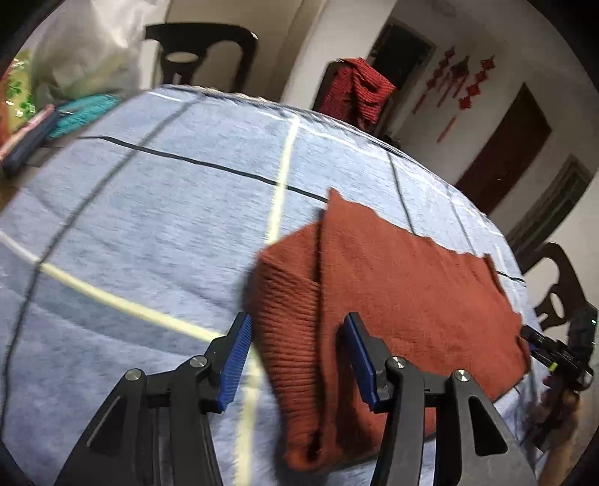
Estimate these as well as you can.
The point at <275, 246> vs the point at <368, 417>: is the first one nearer the camera? Return JSON.
=> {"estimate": false}
What depth would a depth sensor at the camera report for the point at <495, 252> in cm? Return JSON.
=> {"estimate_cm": 36}
Quick one: depth of the point at <105, 283> in cm? Return JSON.
=> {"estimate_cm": 10}
